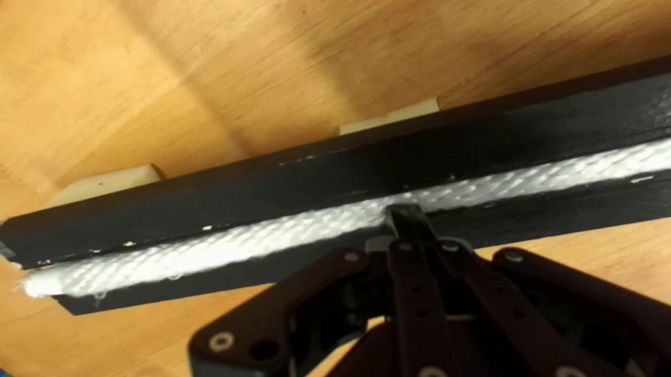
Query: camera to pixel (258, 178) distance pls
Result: ~16.4 centimeters.
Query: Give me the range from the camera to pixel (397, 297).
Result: ~9.4 centimeters.
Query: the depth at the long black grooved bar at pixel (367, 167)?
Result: ~15.7 centimeters.
